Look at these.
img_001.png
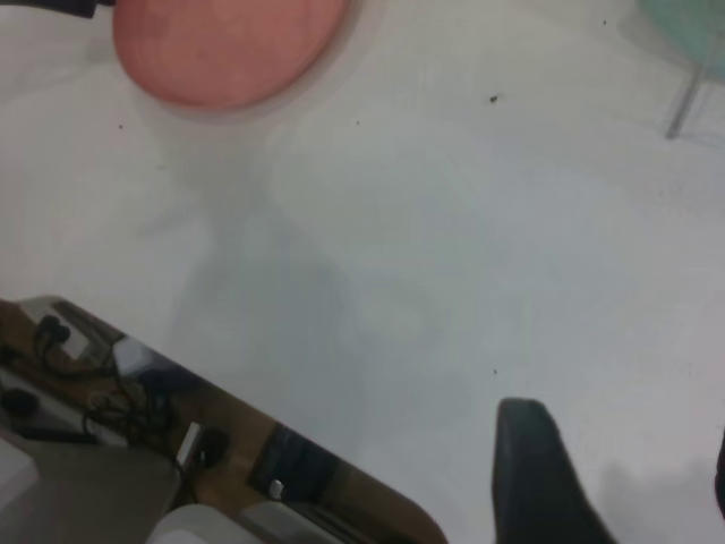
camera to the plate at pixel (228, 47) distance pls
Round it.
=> About 53 centimetres from the camera.
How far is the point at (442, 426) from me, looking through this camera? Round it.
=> 40 centimetres.
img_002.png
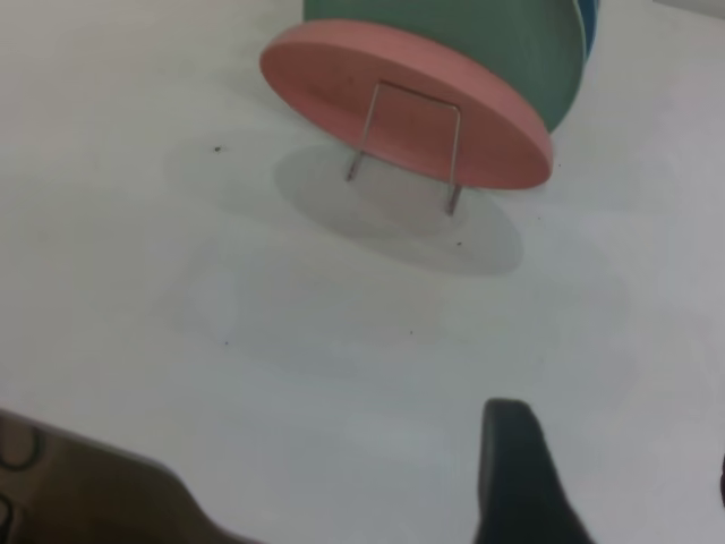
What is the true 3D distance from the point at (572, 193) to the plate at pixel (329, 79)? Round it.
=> Around 22 centimetres, point to point.
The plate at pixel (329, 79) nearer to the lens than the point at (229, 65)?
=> Yes
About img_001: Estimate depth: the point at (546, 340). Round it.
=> I'd say 39 centimetres.
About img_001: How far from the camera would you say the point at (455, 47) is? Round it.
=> About 47 centimetres from the camera.
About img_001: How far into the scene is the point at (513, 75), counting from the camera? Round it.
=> 45 centimetres from the camera.
